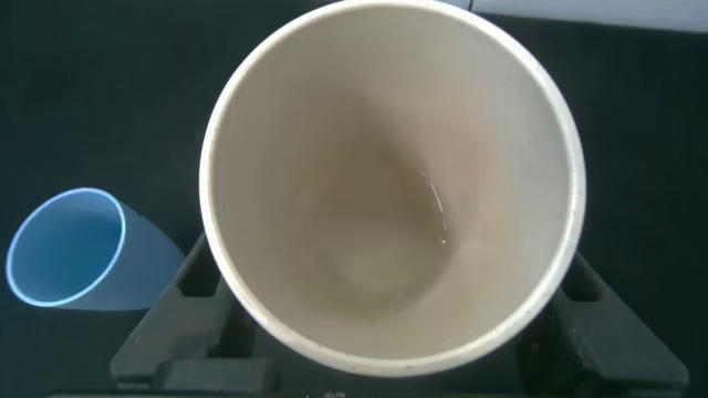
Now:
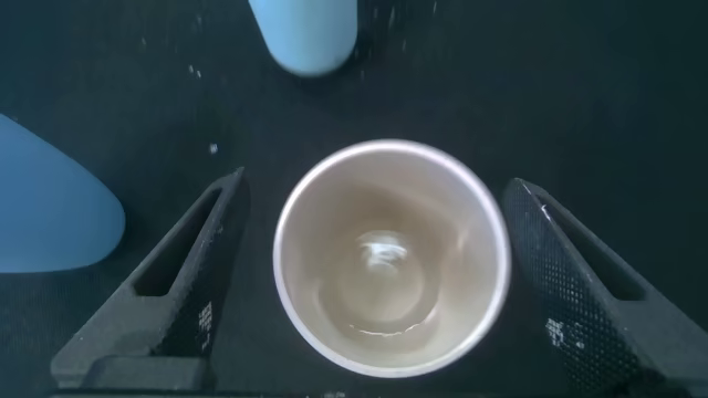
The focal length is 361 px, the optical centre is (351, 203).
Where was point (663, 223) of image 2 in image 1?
[594, 258]
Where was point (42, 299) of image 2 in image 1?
[129, 330]
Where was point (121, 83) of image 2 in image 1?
[180, 164]
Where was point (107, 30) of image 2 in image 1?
[169, 123]
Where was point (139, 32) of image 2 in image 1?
[193, 124]
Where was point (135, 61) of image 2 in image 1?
[190, 146]
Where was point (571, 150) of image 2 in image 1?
hidden
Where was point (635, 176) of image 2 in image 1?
hidden
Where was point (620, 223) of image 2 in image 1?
hidden
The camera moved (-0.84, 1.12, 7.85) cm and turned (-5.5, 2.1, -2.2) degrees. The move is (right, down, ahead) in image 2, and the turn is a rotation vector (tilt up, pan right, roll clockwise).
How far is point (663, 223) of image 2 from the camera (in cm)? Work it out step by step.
Match in image 1: (594, 258)
Lens distortion: small
With the camera's turn undone = (594, 258) rotated by (5.5, -2.1, 2.2) degrees = (571, 231)
Parallax in x = 571 − 663 = -92 px
Pixels from centre = 571 − 351 = 220 px
Depth = (focal length × move right − pixels from centre × move ahead) ÷ parallax = (361 × (-0.84) − 220 × 7.85) ÷ (-92) = (-303.24 − 1727) ÷ (-92) = -2030.24 ÷ (-92) = 22.1 cm
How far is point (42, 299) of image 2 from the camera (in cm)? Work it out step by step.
Match in image 1: (129, 330)
Lens distortion: small
With the camera's turn undone = (129, 330) rotated by (5.5, -2.1, 2.2) degrees = (113, 286)
Parallax in x = 113 − 42 = 71 px
Pixels from centre = 113 − 351 = -238 px
Depth = (focal length × move right − pixels from centre × move ahead) ÷ parallax = (361 × (-0.84) − (-238) × 7.85) ÷ 71 = (-303.24 − (-1868.3)) ÷ 71 = 1565.06 ÷ 71 = 22.0 cm
